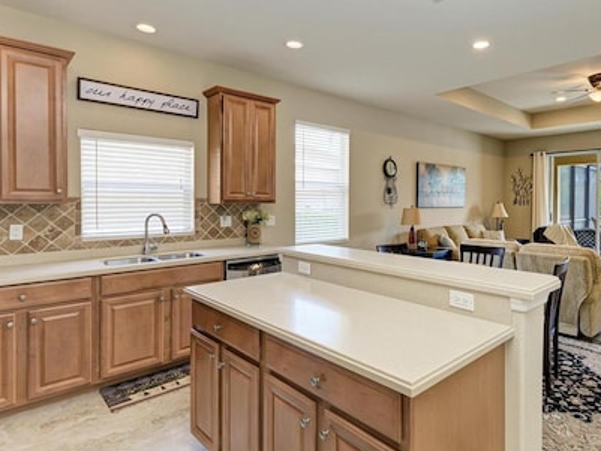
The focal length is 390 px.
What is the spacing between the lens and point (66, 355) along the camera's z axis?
3111 mm

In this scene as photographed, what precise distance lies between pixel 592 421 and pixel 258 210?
3.50 meters

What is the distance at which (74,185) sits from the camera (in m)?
3.61

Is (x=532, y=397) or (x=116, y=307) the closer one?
(x=532, y=397)

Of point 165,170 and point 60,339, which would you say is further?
point 165,170

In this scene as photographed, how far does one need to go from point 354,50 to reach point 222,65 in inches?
58.1

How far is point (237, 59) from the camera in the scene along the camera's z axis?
404 centimetres

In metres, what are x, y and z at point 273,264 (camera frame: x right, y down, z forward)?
(-0.23, 0.37, 4.05)

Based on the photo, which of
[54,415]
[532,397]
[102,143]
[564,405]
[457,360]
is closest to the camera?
[457,360]

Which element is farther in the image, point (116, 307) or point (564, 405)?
point (116, 307)

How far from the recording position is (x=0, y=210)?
132 inches

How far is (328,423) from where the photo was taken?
144 cm

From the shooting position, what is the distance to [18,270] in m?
3.16

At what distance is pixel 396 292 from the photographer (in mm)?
1990

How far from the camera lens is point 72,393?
3.28 metres

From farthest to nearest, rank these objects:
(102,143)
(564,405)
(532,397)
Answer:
(102,143)
(564,405)
(532,397)

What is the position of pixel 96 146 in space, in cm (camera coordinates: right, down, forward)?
(-171, -71, 370)

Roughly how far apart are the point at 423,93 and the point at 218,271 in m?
3.39

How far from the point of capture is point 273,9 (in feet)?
9.55

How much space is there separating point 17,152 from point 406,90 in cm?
393

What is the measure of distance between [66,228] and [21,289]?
774mm

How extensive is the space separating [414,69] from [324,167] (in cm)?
177

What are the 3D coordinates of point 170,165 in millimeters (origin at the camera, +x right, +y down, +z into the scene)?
(-1219, -604, 4054)
